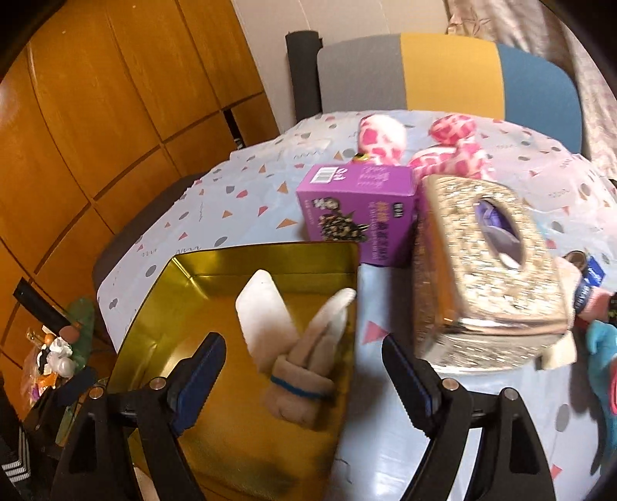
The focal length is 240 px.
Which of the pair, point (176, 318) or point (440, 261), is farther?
point (176, 318)

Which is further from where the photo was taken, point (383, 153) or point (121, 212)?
point (121, 212)

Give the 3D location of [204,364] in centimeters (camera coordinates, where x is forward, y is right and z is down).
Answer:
(8.5, -4.0, 3.8)

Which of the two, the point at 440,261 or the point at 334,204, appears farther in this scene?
the point at 334,204

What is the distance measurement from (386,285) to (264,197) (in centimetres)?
30.7

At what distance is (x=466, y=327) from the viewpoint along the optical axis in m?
0.117

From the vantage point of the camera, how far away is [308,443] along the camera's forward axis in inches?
6.53

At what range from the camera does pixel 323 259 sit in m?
0.256

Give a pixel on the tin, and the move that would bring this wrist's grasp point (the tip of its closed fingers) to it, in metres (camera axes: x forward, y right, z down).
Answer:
(231,266), offset (0.170, -0.093, -0.040)

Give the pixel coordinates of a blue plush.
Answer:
(601, 342)

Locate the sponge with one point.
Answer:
(262,315)

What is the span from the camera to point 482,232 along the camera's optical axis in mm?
138

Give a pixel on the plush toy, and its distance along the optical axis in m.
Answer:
[304,377], 0.171 m

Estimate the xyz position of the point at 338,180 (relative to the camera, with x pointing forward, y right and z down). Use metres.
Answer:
(0.231, 0.037, -0.092)

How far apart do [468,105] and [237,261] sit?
0.876 m

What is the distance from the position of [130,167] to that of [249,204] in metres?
0.671

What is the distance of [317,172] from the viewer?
251 mm

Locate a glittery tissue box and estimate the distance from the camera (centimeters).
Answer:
(489, 270), 11.9 centimeters

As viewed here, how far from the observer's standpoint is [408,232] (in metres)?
0.222

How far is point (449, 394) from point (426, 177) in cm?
20.6

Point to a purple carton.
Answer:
(362,212)

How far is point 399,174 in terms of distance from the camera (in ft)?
0.702

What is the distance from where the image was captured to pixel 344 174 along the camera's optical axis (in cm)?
23.6
